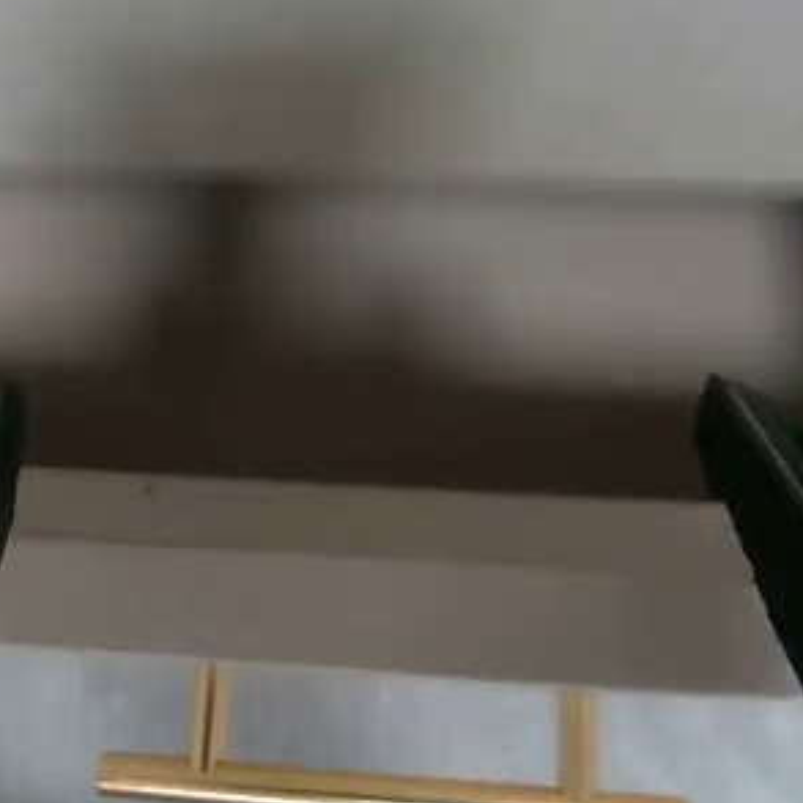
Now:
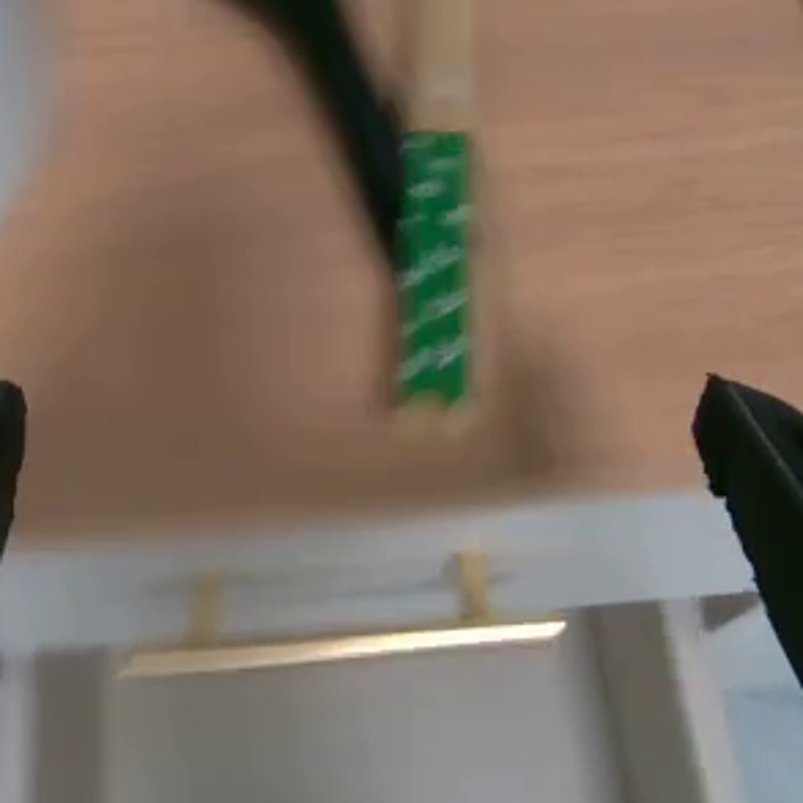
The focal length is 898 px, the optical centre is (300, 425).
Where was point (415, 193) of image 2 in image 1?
out of view
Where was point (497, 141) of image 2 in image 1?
out of view
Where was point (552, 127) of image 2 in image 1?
out of view
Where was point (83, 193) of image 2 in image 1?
out of view
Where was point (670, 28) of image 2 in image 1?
out of view
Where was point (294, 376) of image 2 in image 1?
out of view
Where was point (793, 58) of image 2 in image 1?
out of view
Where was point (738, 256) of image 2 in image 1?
out of view
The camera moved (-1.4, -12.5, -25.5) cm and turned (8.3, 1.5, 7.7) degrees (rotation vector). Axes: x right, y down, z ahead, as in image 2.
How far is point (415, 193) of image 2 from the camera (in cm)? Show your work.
Match in image 1: out of view, so can't triangulate
Estimated depth: about 21.5 cm
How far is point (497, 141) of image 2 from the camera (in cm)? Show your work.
Match in image 1: out of view, so can't triangulate
Estimated depth: about 24.1 cm
